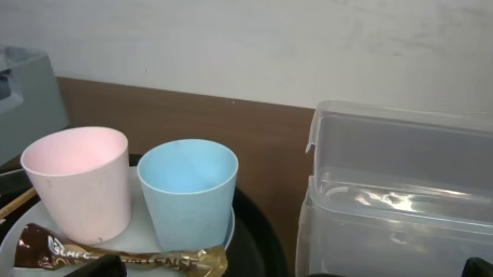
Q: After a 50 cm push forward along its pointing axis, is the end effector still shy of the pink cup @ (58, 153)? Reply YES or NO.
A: NO
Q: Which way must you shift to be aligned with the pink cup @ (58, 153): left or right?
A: left
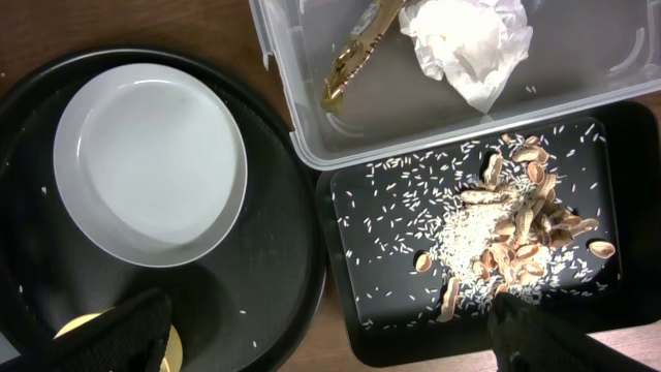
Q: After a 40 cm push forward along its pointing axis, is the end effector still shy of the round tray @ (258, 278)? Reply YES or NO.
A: NO
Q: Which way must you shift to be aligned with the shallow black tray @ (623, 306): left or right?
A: right
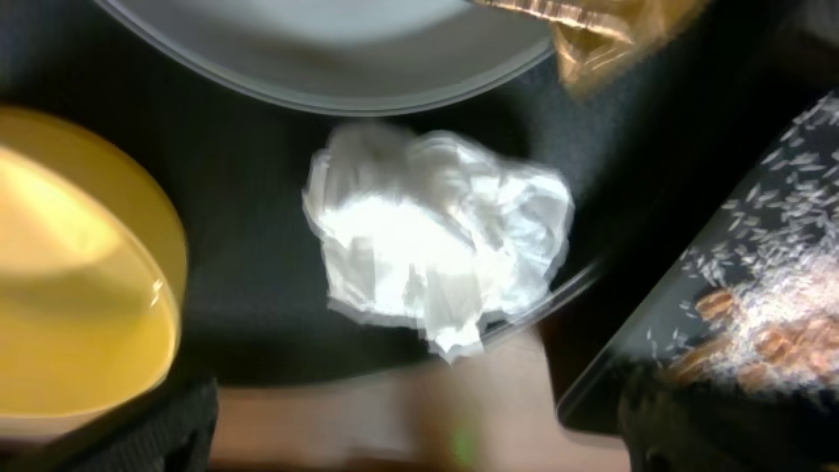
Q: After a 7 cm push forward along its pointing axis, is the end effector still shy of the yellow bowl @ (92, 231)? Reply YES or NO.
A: YES
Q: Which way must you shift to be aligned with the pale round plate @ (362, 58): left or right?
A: left
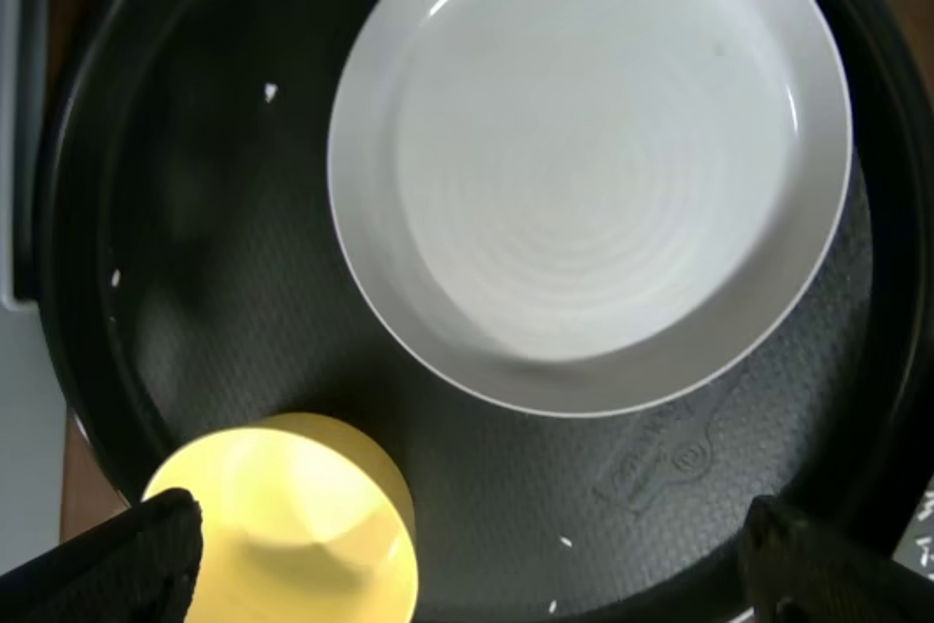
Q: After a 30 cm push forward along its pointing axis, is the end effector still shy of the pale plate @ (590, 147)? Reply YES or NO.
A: NO
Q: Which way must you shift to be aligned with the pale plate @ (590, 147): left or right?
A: right
